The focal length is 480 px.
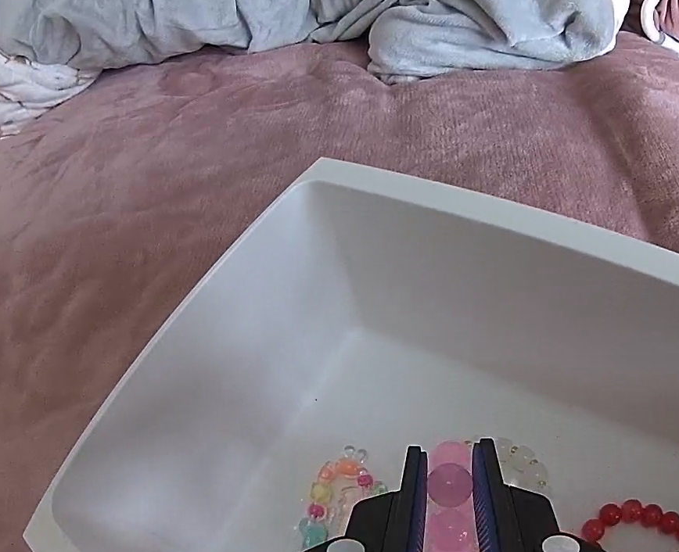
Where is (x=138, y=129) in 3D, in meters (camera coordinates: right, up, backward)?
(-0.237, 0.171, -0.504)

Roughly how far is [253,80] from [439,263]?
0.461 meters

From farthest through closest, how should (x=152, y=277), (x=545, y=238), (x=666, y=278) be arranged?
(x=152, y=277) > (x=545, y=238) > (x=666, y=278)

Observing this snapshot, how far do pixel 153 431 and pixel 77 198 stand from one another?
1.194 feet

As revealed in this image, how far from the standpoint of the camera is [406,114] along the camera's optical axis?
414 mm

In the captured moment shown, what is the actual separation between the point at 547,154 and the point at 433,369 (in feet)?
0.636

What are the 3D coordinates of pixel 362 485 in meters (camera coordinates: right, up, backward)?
(0.008, -0.092, -0.198)

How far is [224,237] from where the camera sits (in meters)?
0.344

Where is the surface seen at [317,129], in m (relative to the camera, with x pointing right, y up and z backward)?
(-0.023, 0.131, -0.418)

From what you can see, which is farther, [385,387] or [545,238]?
[385,387]

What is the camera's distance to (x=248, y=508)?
206 mm

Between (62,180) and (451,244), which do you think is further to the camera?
(62,180)

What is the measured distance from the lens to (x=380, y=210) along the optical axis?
7.23 inches

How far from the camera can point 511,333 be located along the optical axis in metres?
0.189

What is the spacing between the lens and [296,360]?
22.4 cm

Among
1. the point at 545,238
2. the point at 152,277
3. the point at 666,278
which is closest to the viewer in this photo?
the point at 666,278

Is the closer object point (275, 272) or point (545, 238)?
point (545, 238)

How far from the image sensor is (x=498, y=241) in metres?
0.158

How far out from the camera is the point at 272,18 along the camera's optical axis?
1.898 feet

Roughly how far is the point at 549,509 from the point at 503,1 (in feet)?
1.466

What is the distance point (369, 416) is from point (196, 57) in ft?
2.021

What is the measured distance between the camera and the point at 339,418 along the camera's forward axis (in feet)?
0.747

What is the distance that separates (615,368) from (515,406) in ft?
0.189
